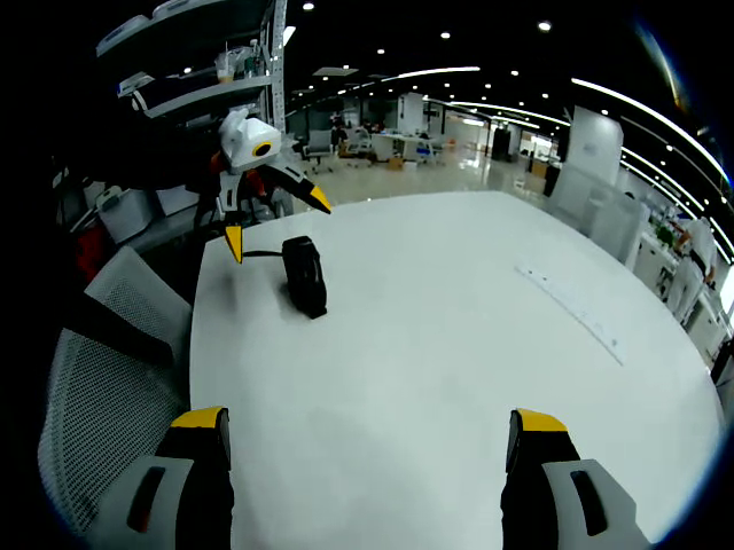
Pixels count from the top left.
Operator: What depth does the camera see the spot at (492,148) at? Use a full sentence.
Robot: The spot at (492,148) lies at roughly 4.477 m from the camera.
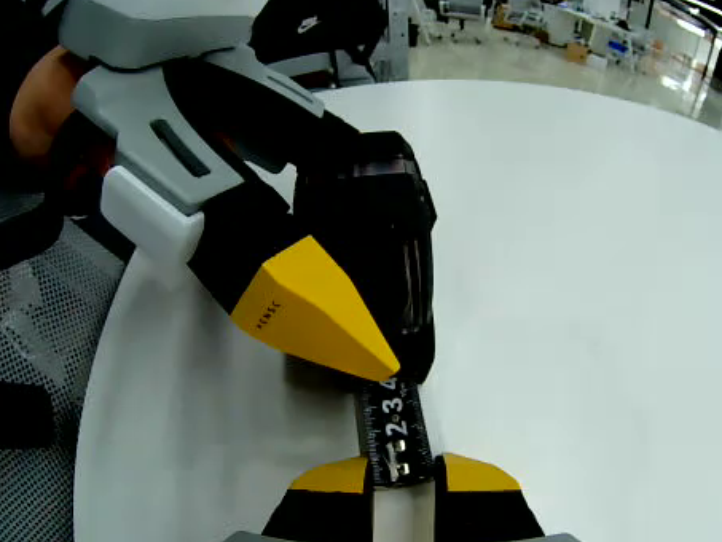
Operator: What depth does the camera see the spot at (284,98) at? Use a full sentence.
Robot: The spot at (284,98) lies at roughly 0.133 m from the camera.
